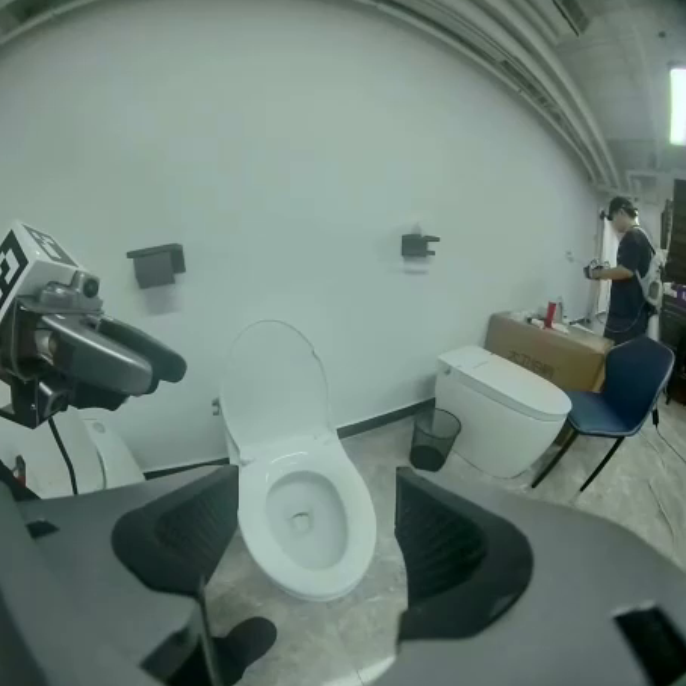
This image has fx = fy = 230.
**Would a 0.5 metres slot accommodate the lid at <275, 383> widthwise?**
yes

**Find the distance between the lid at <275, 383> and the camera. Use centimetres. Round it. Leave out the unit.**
72

